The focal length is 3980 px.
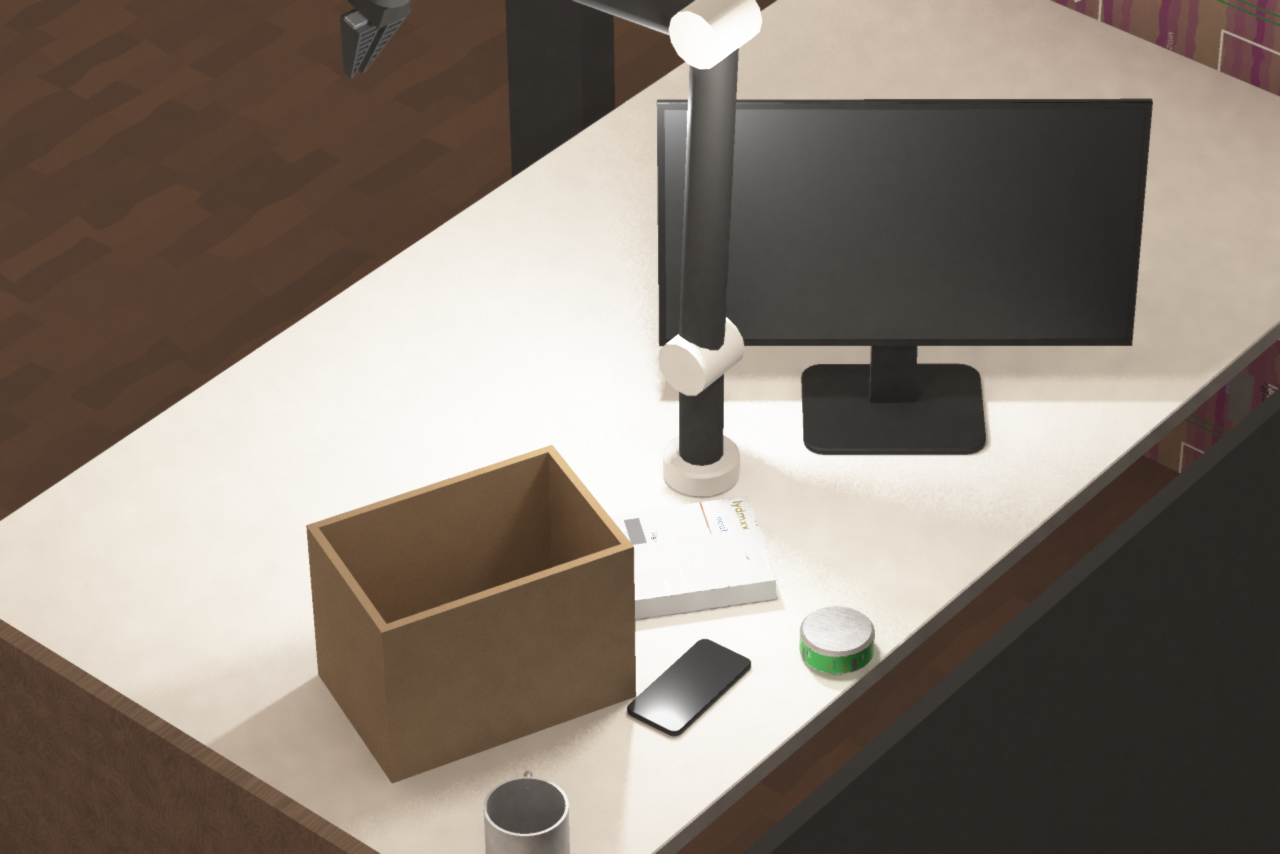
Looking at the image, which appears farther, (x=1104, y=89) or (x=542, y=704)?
(x=1104, y=89)

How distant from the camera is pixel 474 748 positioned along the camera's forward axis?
4.37 metres

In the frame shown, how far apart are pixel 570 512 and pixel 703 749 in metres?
0.30

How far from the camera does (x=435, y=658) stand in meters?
4.27

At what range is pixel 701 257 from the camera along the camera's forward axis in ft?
14.82

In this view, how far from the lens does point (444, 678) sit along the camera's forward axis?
4.29 m

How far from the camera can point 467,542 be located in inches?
175.66

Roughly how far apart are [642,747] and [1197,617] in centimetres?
62.8

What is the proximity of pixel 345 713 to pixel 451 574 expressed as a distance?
0.20m

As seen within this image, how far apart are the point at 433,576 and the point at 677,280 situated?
19.93 inches

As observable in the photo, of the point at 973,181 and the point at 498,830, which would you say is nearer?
the point at 498,830

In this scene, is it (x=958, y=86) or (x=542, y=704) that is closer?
(x=542, y=704)

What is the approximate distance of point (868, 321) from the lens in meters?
4.75

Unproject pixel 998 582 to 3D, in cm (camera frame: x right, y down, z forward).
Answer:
(51.1, 22.2, 567.5)

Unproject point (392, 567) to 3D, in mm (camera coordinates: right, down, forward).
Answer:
(-275, 156, 4429)

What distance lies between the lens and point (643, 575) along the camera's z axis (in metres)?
4.56

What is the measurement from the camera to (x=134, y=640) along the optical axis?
14.869ft
